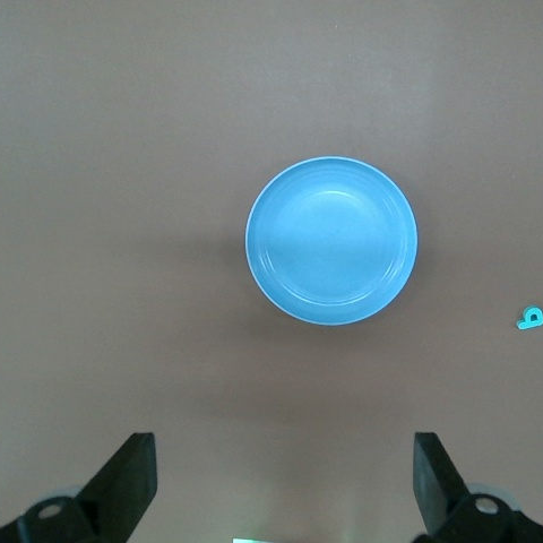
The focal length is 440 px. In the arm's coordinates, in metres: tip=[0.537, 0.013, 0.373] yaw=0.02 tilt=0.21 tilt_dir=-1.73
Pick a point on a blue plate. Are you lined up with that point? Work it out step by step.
Blue plate: pixel (330, 242)
Going straight down, the gripper lands at: (315, 238)
Gap right in the image ≈ 0.019 m
Gap up in the image ≈ -0.005 m
Image right, in the arm's axes = (cos(yaw), sin(yaw)) = (cos(0.02), sin(0.02)) = (1.000, 0.020)
Image up, in the arm's axes = (-sin(yaw), cos(yaw)) = (-0.020, 1.000)
Move = gap right × image right + gap up × image up = 0.019 × (1.000, 0.020) + (-0.005) × (-0.020, 1.000) = (0.019, -0.005) m
Target = tip + move = (0.537, 0.013) + (0.019, -0.005) = (0.556, 0.008) m
Distance to move = √(0.019² + (-0.005)²) = 0.01965 m
Lined up (within 0.02 m)? 0.01965 < 0.02, so yes
